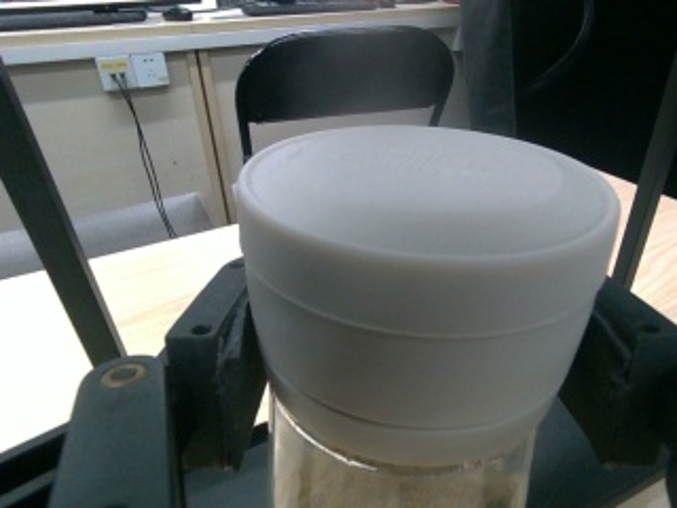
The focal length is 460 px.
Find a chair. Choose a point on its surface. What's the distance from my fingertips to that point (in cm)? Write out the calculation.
Where the fingertips would meet: pixel (398, 286), depth ≈ 11.4 cm
Chair: pixel (345, 73), depth ≈ 94.5 cm
Forward = object depth - fingertip depth = 94.5 - 11.4 = 83.1 cm
Right of the fingertips ≈ -3.8 cm
Down from the fingertips ≈ -38.3 cm
Straight-line distance = √(forward² + right² + down²) = √(83.1² + (-3.8)² + (-38.3)²) = 91.6 cm
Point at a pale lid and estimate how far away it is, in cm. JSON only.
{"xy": [426, 276], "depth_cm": 5.1}
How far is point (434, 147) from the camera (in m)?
0.083
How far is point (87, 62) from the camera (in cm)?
124.4
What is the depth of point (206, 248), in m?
0.500
